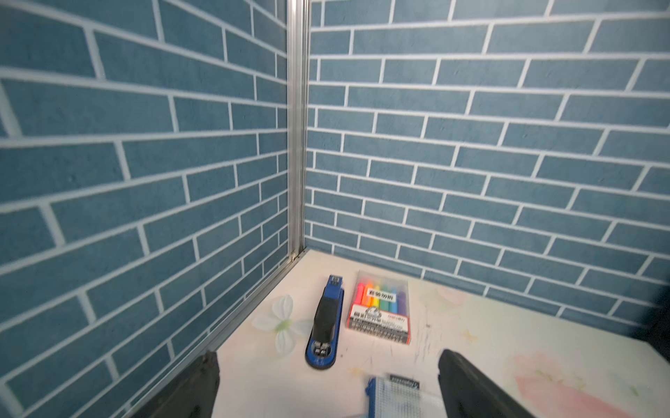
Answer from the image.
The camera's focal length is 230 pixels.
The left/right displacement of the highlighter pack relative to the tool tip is 9 cm right.
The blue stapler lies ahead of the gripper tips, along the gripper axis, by 15 cm.
